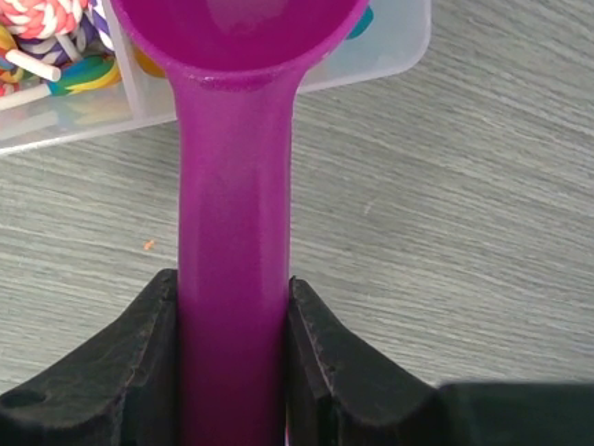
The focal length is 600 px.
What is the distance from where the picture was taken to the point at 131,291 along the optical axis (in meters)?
0.221

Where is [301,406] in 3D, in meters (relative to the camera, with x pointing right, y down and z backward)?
(0.001, 0.028, -0.091)

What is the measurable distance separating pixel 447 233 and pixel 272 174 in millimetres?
148

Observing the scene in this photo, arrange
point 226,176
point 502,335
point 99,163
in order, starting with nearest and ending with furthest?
point 226,176, point 99,163, point 502,335

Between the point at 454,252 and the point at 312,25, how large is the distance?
0.161 m

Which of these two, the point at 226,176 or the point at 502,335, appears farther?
the point at 502,335

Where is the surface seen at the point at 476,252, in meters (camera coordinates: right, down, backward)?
(0.074, 0.012, -0.253)

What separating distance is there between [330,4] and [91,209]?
0.415 feet

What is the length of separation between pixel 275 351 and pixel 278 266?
0.017 m

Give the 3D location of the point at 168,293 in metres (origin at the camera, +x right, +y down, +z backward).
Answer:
(-0.027, 0.015, -0.122)

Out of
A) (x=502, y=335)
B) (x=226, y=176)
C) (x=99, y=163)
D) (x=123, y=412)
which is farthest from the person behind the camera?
(x=502, y=335)

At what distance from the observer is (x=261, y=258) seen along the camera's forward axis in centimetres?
11.3

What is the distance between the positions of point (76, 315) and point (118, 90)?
0.107 m

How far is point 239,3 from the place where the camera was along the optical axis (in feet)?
0.372

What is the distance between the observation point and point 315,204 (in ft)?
0.737

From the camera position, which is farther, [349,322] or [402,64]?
[349,322]

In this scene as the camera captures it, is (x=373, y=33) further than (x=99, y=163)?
No

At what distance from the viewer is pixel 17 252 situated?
7.99 inches

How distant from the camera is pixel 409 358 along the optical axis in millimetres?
271

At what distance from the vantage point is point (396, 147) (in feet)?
0.729

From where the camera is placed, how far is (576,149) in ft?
0.797

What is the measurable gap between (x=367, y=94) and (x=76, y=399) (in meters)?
0.163

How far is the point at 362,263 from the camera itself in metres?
0.242
